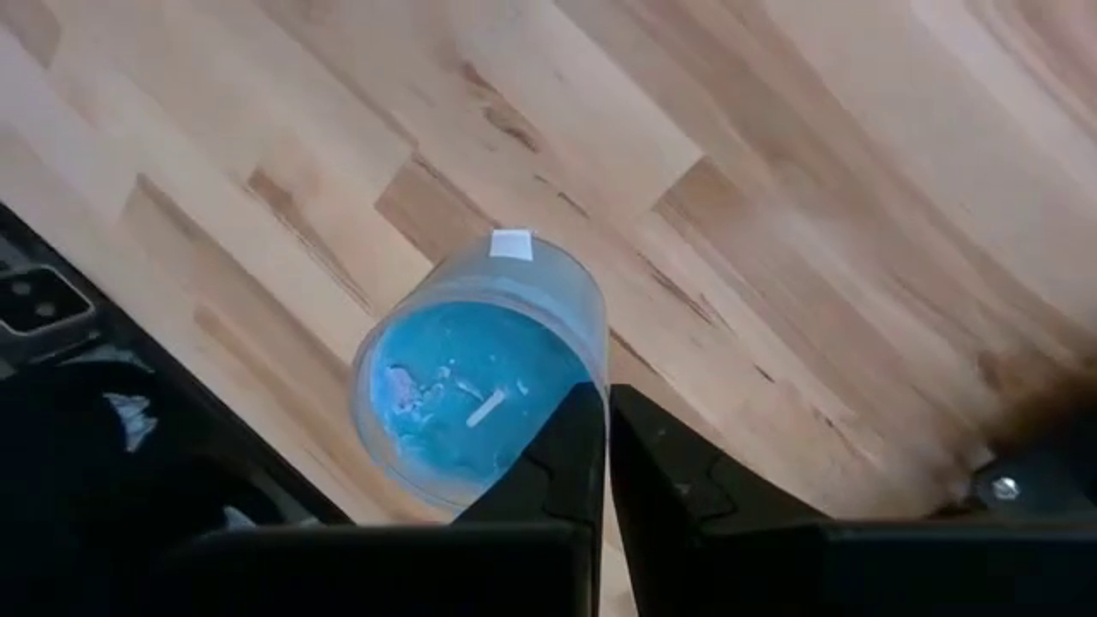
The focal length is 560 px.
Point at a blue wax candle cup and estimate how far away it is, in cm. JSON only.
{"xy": [473, 369], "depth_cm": 10.9}
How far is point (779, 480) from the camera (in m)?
0.29
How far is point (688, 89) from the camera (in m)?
0.24
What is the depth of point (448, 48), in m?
0.26
